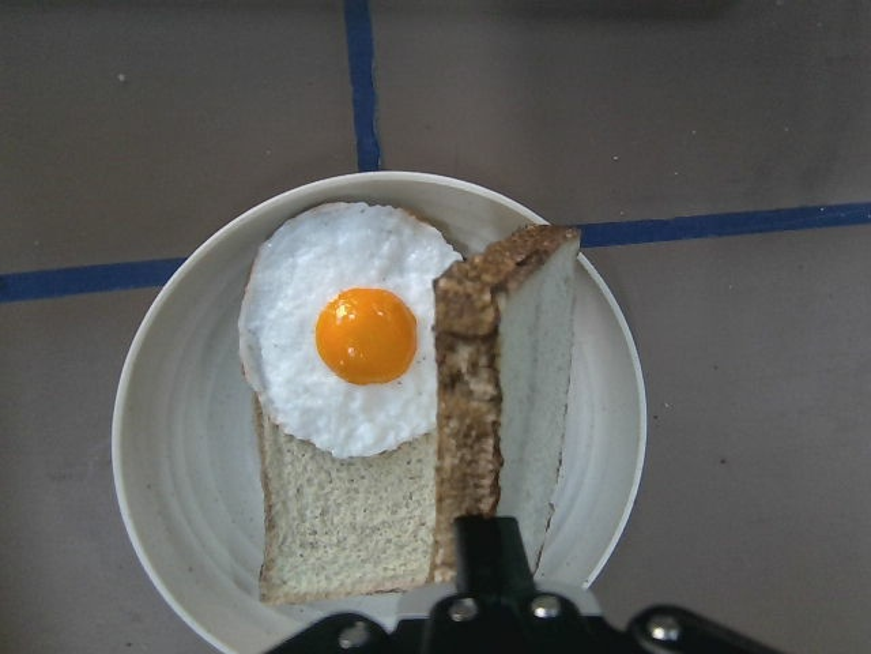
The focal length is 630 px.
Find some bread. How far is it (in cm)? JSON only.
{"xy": [467, 395], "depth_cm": 15.5}
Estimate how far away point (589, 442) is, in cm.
26.1
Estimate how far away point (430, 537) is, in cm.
24.8
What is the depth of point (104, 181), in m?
0.23
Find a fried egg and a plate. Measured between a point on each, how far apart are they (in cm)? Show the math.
Fried egg: pixel (364, 337), depth ≈ 21.9 cm
Plate: pixel (159, 451), depth ≈ 22.7 cm
Offset in the image plane ≈ 8.5 cm
Depth offset = 22.7 − 21.9 = 0.8 cm
Straight-line distance = √(offset in the image plane² + depth offset²) = √(8.5² + 0.8²) = 8.5 cm
